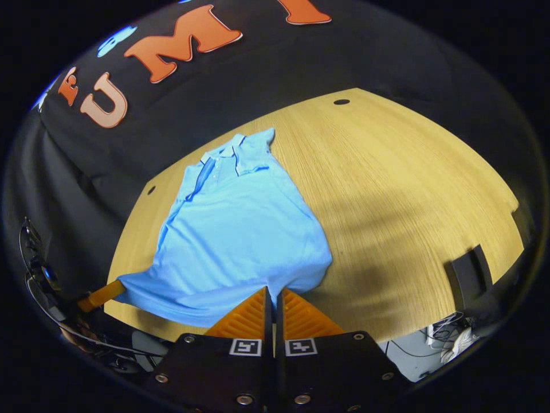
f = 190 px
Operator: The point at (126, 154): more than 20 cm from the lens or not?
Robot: yes
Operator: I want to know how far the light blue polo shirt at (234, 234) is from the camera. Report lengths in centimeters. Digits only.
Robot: 29
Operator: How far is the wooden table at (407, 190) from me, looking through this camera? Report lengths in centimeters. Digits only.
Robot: 21
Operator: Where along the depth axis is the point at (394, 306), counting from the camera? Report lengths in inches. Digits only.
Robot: 5
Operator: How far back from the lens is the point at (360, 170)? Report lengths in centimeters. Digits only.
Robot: 27
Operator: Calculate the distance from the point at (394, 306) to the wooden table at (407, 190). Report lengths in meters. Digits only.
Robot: 0.17
